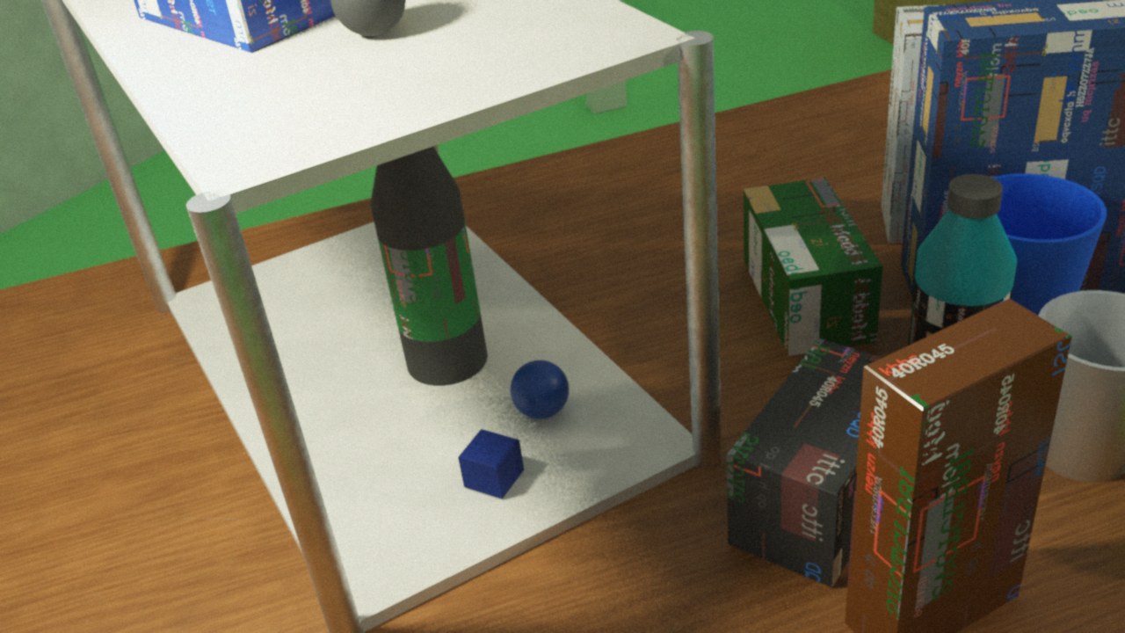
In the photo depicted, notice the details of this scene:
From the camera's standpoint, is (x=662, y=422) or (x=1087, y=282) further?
(x=1087, y=282)

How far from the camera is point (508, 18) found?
2.024 ft

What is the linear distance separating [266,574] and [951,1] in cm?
247.3

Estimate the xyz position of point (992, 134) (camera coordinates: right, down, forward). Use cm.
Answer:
(28.8, -12.2, 76.0)

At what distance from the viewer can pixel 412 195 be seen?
28.60 inches

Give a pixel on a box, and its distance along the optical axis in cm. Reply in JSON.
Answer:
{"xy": [811, 265], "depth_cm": 78.6}

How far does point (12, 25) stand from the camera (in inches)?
96.74

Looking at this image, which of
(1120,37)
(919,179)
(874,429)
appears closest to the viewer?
(874,429)

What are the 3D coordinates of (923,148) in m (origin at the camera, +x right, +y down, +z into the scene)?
(0.253, -0.118, 0.796)

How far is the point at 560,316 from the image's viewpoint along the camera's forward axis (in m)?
0.87

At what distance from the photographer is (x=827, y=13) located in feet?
10.34

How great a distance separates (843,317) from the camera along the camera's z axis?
801mm

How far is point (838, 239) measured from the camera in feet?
2.66

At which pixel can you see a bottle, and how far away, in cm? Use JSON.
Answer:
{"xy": [429, 268], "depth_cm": 75.3}

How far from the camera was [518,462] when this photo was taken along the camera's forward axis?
722 mm

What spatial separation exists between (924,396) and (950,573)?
0.13 meters

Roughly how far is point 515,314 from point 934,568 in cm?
40.2

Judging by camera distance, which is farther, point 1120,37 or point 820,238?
point 820,238

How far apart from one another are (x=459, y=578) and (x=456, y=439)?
11.8cm
